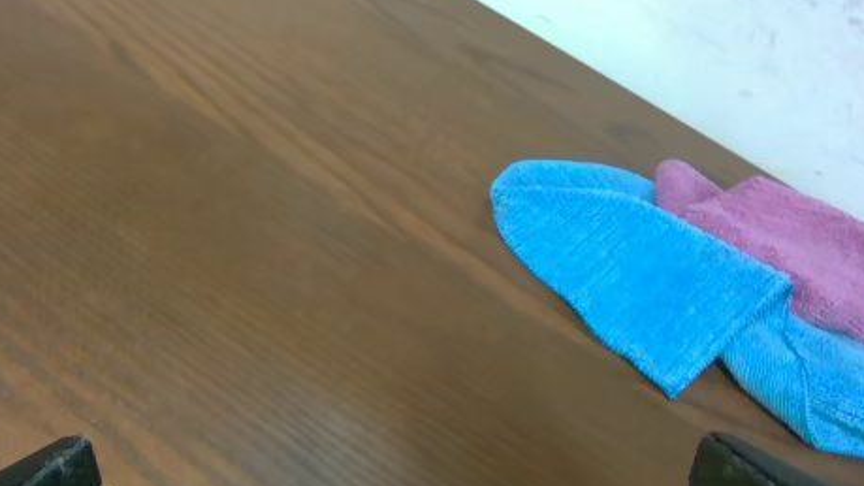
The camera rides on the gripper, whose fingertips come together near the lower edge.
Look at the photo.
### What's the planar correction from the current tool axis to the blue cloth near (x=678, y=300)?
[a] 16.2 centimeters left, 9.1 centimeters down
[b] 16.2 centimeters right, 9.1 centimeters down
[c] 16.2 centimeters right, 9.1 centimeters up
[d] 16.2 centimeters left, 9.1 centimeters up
b

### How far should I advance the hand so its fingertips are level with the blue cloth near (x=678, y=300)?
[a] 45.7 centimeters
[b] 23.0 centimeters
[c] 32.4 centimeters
b

